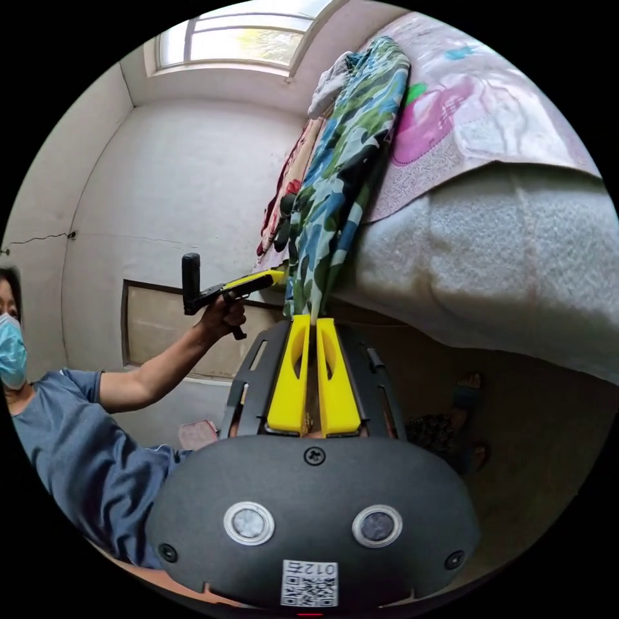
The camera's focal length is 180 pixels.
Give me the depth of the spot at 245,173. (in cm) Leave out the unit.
173.1
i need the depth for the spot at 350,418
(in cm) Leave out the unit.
6.2
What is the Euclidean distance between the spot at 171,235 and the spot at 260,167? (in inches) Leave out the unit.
53.0
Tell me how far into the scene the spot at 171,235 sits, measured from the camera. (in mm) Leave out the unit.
1532
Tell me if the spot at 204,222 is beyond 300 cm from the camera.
no
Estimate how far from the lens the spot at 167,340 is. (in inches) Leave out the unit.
67.8
